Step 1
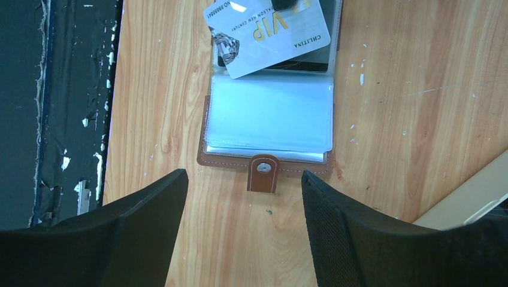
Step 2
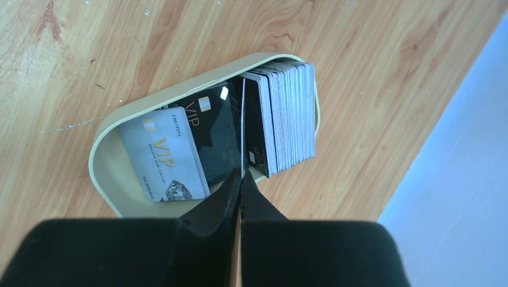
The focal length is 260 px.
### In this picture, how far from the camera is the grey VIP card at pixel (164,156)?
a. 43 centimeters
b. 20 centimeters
b. 20 centimeters

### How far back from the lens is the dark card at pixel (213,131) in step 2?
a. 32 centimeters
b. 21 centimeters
b. 21 centimeters

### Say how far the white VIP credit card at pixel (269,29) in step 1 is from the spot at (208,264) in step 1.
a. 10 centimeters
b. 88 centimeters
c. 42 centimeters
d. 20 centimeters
d. 20 centimeters

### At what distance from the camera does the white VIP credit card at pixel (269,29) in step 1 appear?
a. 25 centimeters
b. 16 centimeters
b. 16 centimeters

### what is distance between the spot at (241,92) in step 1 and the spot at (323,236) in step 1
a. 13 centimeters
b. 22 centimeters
a. 13 centimeters

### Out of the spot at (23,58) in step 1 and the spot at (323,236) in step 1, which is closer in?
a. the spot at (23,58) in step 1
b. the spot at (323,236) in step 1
b. the spot at (323,236) in step 1

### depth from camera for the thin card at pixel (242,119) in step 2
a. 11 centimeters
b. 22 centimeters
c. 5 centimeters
b. 22 centimeters

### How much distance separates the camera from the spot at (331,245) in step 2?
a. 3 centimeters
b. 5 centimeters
a. 3 centimeters

